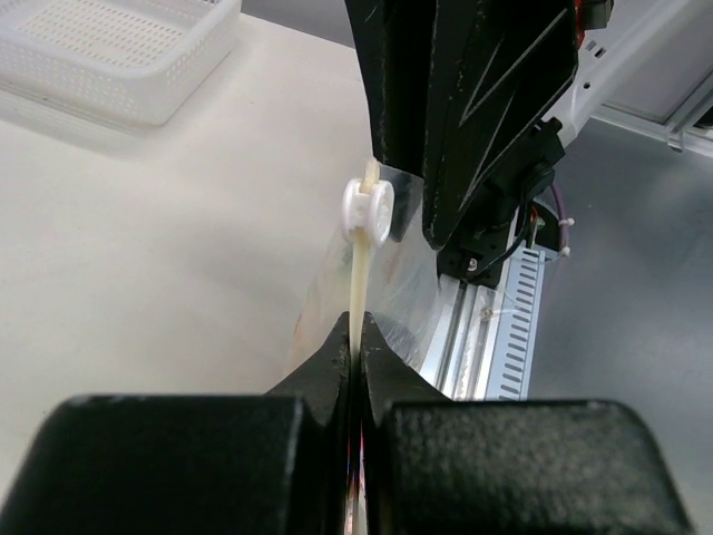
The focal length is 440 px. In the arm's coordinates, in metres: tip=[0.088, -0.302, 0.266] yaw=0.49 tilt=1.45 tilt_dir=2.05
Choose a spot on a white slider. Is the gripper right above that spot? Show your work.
White slider: pixel (367, 210)
Spot straight below the gripper: (354, 322)
Offset right in the image ~ -0.002 m
Offset up in the image ~ 0.008 m
Image right, in the arm's axes = (cos(yaw), sin(yaw)) = (cos(0.49), sin(0.49)) = (0.882, 0.471)
Image up, in the arm's axes = (-sin(yaw), cos(yaw)) = (-0.471, 0.882)
Move = offset right * image right + offset up * image up = -0.002 * (0.882, 0.471) + 0.008 * (-0.471, 0.882) = (-0.006, 0.006) m
Goal = tip + move = (0.088, -0.302) + (-0.006, 0.006) = (0.082, -0.296) m
Distance to move = sqrt((-0.006)**2 + 0.006**2) = 0.008 m
Lined up (within 0.02 m)? 0.008 < 0.02, so yes
